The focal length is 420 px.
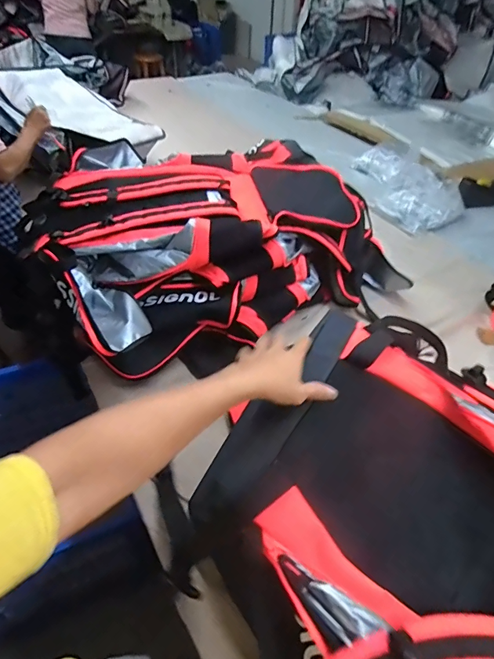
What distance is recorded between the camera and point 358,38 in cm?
231.4

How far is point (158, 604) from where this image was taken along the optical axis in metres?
1.251

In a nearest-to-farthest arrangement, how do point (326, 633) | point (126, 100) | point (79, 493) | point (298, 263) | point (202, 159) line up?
point (79, 493) → point (326, 633) → point (298, 263) → point (202, 159) → point (126, 100)

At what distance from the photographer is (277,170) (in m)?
1.164

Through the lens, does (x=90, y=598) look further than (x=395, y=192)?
No

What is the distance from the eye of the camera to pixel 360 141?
6.475 ft

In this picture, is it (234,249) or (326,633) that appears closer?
(326,633)

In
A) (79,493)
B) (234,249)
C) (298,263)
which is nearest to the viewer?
(79,493)

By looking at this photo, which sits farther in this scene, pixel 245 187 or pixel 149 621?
pixel 149 621

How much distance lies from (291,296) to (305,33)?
6.639ft

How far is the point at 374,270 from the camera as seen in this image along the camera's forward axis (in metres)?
1.157

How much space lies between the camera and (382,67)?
2.408 meters

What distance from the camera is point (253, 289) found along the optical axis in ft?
3.211

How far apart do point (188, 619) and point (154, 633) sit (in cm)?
83.9

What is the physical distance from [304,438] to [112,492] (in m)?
0.298

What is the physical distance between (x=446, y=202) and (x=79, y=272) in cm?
128.4

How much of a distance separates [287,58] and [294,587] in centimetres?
249.6

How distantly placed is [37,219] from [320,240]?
0.678m

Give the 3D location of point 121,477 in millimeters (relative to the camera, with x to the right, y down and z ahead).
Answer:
(-115, 136, 383)

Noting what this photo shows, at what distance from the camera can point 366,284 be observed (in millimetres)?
1155

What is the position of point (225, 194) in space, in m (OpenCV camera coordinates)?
(-0.053, -0.339, 1.049)

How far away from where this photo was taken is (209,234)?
87.4 centimetres

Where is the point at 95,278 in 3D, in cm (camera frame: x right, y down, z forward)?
(-32.9, -11.0, 90.4)
